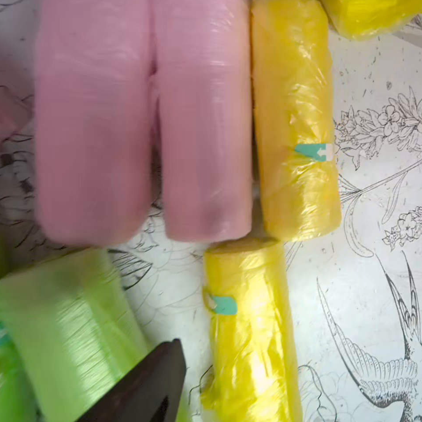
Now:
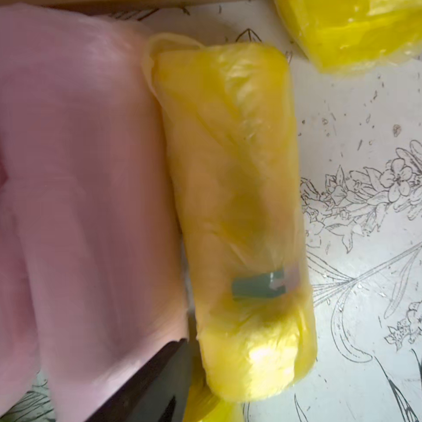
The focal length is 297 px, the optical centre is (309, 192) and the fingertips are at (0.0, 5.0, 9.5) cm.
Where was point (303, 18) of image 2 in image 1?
out of view
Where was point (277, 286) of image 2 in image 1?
[321, 154]
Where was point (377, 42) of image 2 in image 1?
[378, 19]
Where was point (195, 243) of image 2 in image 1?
[269, 125]
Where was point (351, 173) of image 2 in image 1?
[358, 112]
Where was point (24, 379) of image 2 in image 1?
[141, 220]
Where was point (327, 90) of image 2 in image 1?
[343, 52]
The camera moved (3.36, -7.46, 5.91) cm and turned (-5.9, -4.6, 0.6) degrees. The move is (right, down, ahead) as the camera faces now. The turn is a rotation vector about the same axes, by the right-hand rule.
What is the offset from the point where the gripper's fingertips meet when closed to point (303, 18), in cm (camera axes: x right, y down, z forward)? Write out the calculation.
In image 1: out of view, so can't triangulate
Estimated depth ≈ 10.3 cm
Right of the camera ≈ -0.2 cm
Down from the camera ≈ -5.7 cm
From the fingertips = (right, down, depth) − fingertips = (-0.2, -5.7, 10.3) − (0.0, 5.0, 9.5) = (-0.2, -10.7, 0.8) cm
Would closing now pinch that exact spot? no
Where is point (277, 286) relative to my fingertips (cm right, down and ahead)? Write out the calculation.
In image 1: (321, 154)
Lens distortion: small
Without the rotation = (321, 154) rotated by (5.9, 4.6, -0.6) degrees = (345, 122)
Parallax in y = 122 − 286 = -164 px
Pixels from centre = 122 − 192 = -70 px
Depth = (focal length × move down − pixels from centre × move ahead) ÷ parallax = (297 × (-7.46) − (-70) × 5.91) ÷ (-164) = (-2215.62 − (-413.7)) ÷ (-164) = -1801.92 ÷ (-164) = 11.0 cm
Right of the camera ≈ -1.2 cm
Down from the camera ≈ 3.2 cm
From the fingertips = (right, down, depth) − fingertips = (-1.2, 3.2, 11.0) − (0.0, 5.0, 9.5) = (-1.2, -1.8, 1.5) cm
Would closing now pinch that exact spot? no
